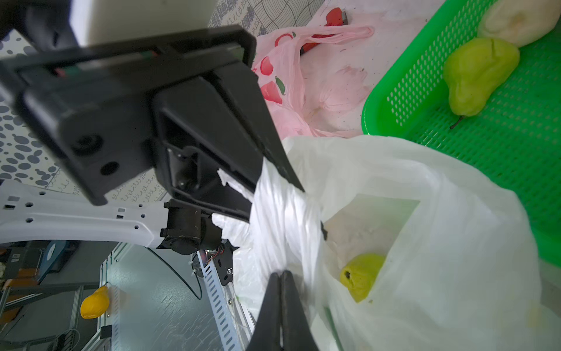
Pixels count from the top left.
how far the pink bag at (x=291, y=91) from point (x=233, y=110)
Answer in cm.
32.2cm

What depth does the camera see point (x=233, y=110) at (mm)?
86mm

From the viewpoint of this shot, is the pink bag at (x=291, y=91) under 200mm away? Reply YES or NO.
NO

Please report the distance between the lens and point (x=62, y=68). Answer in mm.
62mm

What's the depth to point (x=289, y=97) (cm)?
37.6cm

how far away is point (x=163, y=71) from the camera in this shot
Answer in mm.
73mm

